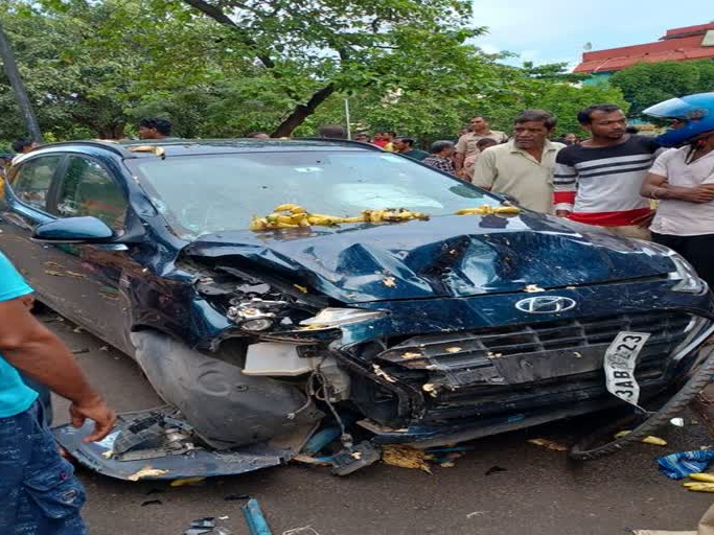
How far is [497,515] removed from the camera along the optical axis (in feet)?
8.09

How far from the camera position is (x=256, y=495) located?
8.73ft

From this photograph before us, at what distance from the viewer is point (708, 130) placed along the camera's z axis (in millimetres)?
3756

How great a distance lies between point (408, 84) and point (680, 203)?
5327mm

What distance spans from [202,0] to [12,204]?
598cm

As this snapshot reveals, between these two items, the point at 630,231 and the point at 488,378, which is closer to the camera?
the point at 488,378

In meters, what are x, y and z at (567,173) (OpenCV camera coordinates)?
(1.43, -0.64, 4.48)

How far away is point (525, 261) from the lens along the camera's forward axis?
8.91 feet

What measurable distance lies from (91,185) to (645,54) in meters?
74.8

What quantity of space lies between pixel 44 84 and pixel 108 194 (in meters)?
16.2

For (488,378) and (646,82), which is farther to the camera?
(646,82)

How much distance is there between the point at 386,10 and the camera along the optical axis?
9.32 m

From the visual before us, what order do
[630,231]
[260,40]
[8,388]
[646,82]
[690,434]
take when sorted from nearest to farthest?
1. [8,388]
2. [690,434]
3. [630,231]
4. [260,40]
5. [646,82]

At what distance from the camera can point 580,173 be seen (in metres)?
4.35

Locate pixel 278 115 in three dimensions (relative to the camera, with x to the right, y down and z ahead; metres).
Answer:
(-1.38, -2.67, 11.58)

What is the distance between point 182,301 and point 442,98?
24.5 ft

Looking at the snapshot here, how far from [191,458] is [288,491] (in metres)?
0.42

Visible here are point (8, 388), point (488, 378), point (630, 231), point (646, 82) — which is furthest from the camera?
point (646, 82)

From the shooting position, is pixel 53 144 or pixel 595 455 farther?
pixel 53 144

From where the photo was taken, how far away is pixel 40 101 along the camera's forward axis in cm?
1816

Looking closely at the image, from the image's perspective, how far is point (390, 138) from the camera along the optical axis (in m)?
11.7

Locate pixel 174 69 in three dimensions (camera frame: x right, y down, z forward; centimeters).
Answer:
(-287, -311, 1033)

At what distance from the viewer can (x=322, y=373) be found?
2481 millimetres
